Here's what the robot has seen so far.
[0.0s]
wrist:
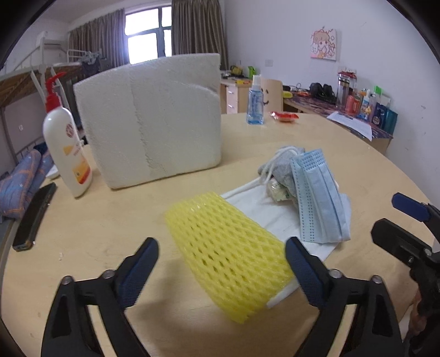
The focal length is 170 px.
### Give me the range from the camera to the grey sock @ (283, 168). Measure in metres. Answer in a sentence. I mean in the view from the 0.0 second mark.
The z-distance from the camera to the grey sock @ (283, 168) is 0.161 m.

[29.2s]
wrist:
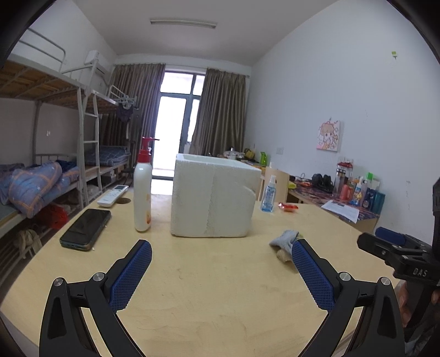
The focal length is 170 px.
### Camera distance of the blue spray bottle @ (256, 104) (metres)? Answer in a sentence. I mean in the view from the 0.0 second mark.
In camera coordinates, the blue spray bottle @ (256, 104) has a depth of 0.372 m.

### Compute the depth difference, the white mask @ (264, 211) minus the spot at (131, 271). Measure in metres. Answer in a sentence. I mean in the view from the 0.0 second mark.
Taking the spot at (131, 271) as the reference, the white mask @ (264, 211) is farther away by 0.108 m.

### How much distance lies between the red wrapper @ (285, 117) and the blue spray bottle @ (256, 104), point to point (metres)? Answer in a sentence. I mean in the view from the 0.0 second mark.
The vector from the red wrapper @ (285, 117) to the blue spray bottle @ (256, 104) has a length of 0.100 m.

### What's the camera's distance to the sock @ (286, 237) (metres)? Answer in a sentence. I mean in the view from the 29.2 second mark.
The sock @ (286, 237) sits 0.315 m from the camera.

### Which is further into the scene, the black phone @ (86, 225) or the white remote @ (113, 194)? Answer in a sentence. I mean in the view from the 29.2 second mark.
Between the black phone @ (86, 225) and the white remote @ (113, 194), the more distant from the lens is the white remote.

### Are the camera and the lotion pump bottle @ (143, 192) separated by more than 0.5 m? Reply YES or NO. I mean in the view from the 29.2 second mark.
NO

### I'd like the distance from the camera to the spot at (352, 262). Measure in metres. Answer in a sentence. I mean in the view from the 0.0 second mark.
The spot at (352, 262) lies at roughly 0.122 m from the camera.

